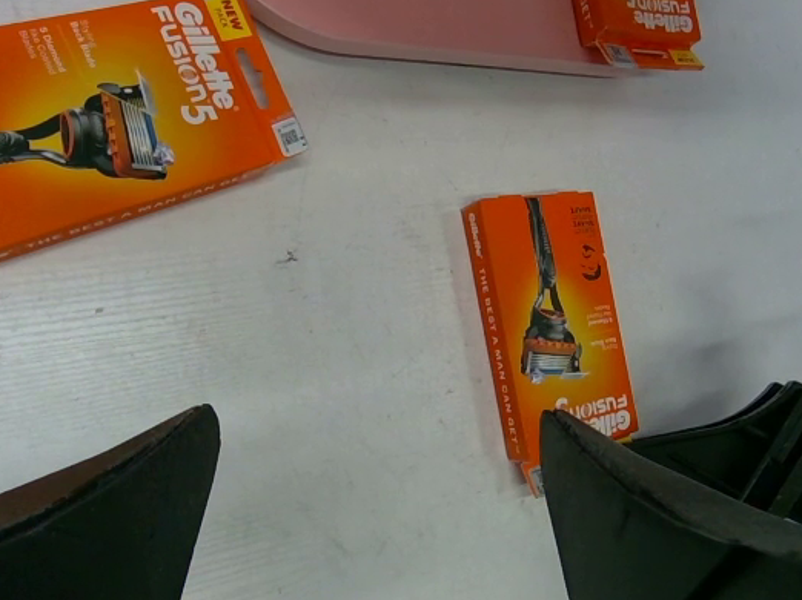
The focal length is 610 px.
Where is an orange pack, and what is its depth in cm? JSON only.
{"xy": [68, 126], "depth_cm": 29.5}
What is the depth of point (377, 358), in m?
0.379
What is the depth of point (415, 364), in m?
0.390
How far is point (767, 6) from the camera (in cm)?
58.2
